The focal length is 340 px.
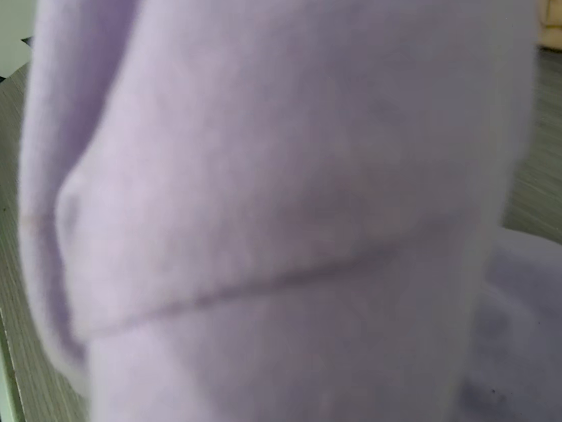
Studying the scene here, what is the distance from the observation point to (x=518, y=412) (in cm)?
16.7

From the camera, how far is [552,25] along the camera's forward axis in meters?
0.255

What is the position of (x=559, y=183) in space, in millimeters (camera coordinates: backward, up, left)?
(-221, 15, -158)

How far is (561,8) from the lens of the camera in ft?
0.824

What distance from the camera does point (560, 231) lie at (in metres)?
0.208

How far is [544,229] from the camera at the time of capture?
21.0 cm

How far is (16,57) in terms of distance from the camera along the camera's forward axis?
490 millimetres

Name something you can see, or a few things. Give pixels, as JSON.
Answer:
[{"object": "cloth", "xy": [268, 163]}]

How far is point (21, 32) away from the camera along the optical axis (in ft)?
1.577

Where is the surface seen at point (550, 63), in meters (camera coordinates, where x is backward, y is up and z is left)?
(-0.262, 0.096, -0.182)

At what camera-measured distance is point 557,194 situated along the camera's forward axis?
218 millimetres
